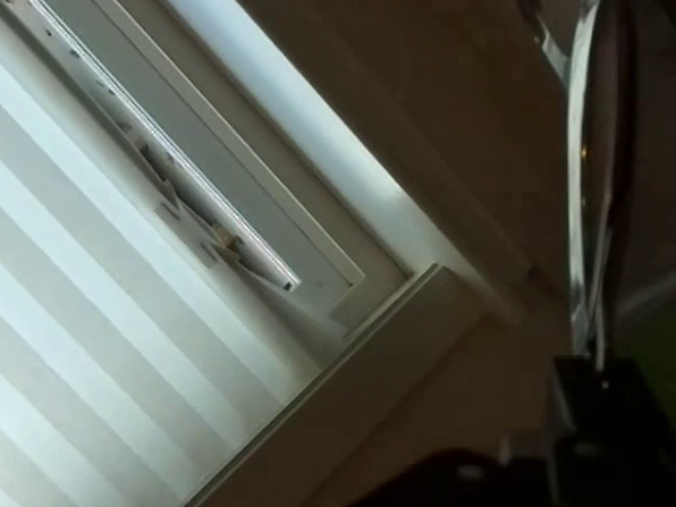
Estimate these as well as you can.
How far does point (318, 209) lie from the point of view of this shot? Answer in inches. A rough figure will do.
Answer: 31
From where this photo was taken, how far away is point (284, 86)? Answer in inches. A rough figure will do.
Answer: 28
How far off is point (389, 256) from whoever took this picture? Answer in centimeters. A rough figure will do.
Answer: 79
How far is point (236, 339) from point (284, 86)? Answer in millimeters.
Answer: 215
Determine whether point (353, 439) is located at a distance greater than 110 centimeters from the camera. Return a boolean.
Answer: False
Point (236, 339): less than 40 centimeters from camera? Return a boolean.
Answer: False
